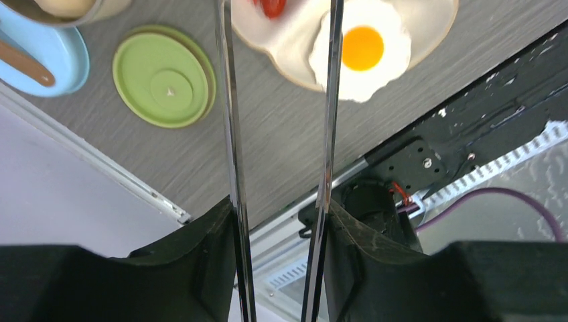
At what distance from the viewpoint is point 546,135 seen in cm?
33.2

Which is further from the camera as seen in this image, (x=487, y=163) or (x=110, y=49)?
(x=487, y=163)

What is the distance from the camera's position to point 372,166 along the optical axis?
37.0cm

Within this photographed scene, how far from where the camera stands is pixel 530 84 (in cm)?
30.3

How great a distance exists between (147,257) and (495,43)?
355mm

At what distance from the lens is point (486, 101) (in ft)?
1.038

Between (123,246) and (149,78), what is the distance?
26.2cm

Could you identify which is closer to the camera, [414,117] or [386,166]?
[414,117]

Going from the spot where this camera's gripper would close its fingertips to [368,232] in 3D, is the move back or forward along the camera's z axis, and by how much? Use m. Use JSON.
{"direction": "back", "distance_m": 0.058}

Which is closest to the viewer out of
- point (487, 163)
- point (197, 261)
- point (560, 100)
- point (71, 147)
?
point (197, 261)

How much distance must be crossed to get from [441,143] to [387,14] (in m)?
0.175

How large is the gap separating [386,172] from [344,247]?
0.313 meters

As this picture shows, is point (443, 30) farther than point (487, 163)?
No

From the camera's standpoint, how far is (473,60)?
0.295 m

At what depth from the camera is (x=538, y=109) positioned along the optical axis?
12.38 inches

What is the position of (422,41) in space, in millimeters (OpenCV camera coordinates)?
(125, -109, 259)

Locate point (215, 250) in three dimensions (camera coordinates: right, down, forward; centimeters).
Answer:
(-2.1, 2.7, 9.0)

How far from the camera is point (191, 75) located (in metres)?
0.312

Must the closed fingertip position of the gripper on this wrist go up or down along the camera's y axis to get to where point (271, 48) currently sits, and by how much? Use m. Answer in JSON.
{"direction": "up", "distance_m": 0.123}

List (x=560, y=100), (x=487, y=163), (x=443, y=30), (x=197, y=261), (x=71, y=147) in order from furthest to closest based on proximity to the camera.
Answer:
(x=71, y=147), (x=487, y=163), (x=560, y=100), (x=443, y=30), (x=197, y=261)

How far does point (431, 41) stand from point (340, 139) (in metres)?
0.141

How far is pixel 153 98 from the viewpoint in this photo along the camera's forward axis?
12.97 inches

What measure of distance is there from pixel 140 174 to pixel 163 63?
173 millimetres

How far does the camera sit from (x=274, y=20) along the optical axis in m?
0.259

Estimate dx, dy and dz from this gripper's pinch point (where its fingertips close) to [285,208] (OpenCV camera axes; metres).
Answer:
(0.004, 0.050, 0.276)

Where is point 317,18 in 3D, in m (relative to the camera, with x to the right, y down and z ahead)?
(0.030, -0.130, 0.260)

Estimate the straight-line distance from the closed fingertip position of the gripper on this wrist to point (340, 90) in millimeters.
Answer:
164
